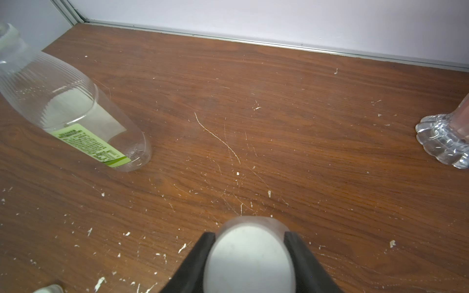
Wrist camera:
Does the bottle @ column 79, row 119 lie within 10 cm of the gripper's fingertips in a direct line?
Nope.
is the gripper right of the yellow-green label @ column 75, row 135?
Yep.
